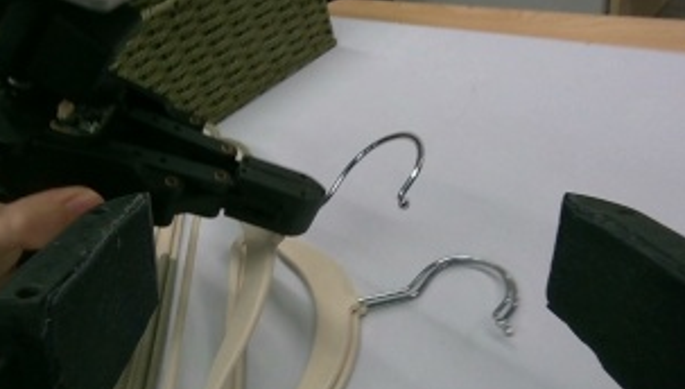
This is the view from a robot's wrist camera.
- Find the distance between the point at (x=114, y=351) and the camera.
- Approx. 7.8 centimetres.
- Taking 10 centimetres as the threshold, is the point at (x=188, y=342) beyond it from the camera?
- Yes.
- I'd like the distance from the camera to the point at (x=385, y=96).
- Approx. 43.6 centimetres.
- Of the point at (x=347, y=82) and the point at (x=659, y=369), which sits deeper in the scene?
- The point at (x=347, y=82).
